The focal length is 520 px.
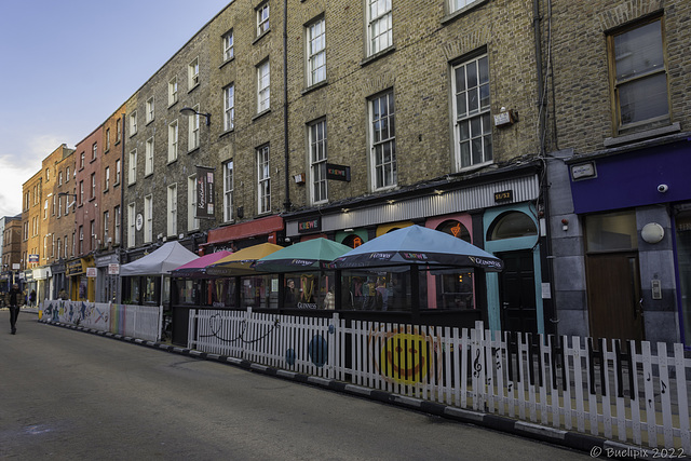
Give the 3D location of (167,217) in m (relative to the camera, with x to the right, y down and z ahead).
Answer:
(-9.15, -0.67, 26.77)

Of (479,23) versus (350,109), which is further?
(350,109)

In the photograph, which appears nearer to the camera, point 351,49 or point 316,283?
point 316,283

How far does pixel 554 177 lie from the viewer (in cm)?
1088

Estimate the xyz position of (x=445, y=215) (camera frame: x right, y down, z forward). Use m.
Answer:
(2.52, -0.38, 13.09)

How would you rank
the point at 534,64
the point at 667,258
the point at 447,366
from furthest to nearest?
the point at 534,64 > the point at 667,258 > the point at 447,366

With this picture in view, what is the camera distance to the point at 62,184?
145ft

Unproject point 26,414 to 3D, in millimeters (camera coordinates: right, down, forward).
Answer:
(-4199, 2416, 6840)

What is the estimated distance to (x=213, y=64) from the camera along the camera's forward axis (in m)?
23.7

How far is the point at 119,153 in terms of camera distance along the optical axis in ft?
109

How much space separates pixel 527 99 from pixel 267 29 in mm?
12262

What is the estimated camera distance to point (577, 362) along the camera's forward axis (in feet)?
19.3

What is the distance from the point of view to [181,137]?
85.4 ft

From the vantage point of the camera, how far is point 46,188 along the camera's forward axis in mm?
47594

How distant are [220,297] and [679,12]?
509 inches

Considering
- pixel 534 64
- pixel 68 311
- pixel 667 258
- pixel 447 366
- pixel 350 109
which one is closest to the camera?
pixel 447 366

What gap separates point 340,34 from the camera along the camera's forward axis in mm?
16688

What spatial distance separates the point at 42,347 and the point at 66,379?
6.68 meters

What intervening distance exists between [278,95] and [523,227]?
37.1ft

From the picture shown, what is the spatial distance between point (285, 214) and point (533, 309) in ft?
31.5

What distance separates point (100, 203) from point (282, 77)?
21.9 meters

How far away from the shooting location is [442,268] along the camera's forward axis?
10148 millimetres

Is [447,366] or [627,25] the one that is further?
[627,25]
